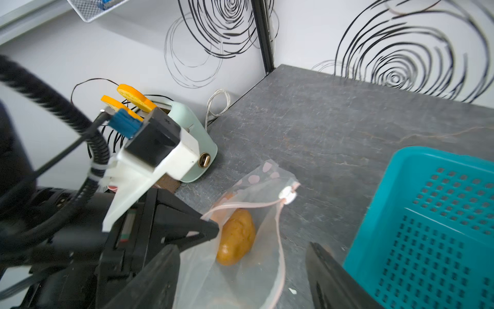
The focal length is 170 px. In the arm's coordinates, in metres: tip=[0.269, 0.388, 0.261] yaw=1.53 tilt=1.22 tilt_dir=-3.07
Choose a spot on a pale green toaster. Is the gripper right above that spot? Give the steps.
Pale green toaster: at (195, 126)
Where the gripper would land: (291, 297)
Gap right in the picture ≈ -0.153 m
Gap up in the picture ≈ 0.288 m
Picture right, in the arm's axes = (cos(yaw), sin(yaw)) = (cos(1.53), sin(1.53)) = (0.041, 0.999)
Picture up, in the arm's axes = (-sin(yaw), cos(yaw)) = (-0.999, 0.041)
Move = gap right × picture right + gap up × picture up = -0.153 × (0.041, 0.999) + 0.288 × (-0.999, 0.041) = (-0.294, -0.141) m
New position = tip + move = (0.269, 0.388) + (-0.294, -0.141) = (-0.025, 0.247) m
Length of the move = √((-0.294)² + (-0.141)²) = 0.326 m
Lined up (within 0.02 m)? 0.326 ≥ 0.02, so no
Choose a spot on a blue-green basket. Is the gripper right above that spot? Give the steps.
Blue-green basket: at (428, 214)
Where the gripper would land: (291, 297)
Gap right in the picture ≈ 0.226 m
Gap up in the picture ≈ 0.091 m
Picture right, in the arm's axes = (cos(yaw), sin(yaw)) = (cos(1.53), sin(1.53)) = (0.041, 0.999)
Picture up, in the arm's axes = (-sin(yaw), cos(yaw)) = (-0.999, 0.041)
Move = gap right × picture right + gap up × picture up = 0.226 × (0.041, 0.999) + 0.091 × (-0.999, 0.041) = (-0.082, 0.230) m
New position = tip + move = (0.269, 0.388) + (-0.082, 0.230) = (0.187, 0.618) m
Length of the move = √((-0.082)² + 0.230²) = 0.244 m
Lined up (within 0.02 m)? 0.244 ≥ 0.02, so no
